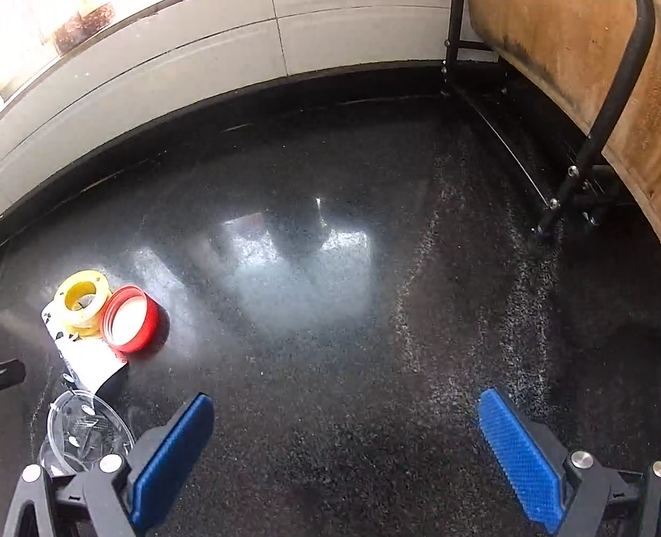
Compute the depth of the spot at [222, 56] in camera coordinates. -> 27.9cm
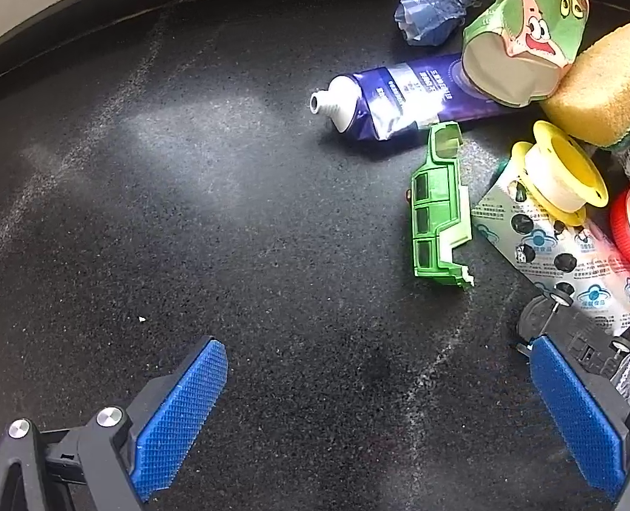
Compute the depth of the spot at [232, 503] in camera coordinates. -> 16.5cm
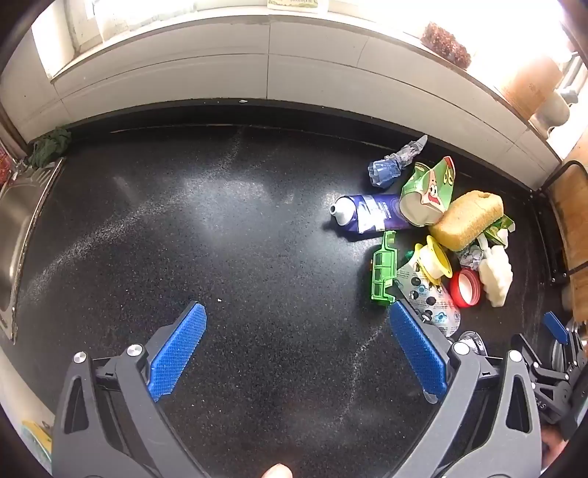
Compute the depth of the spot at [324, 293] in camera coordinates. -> 22.3cm
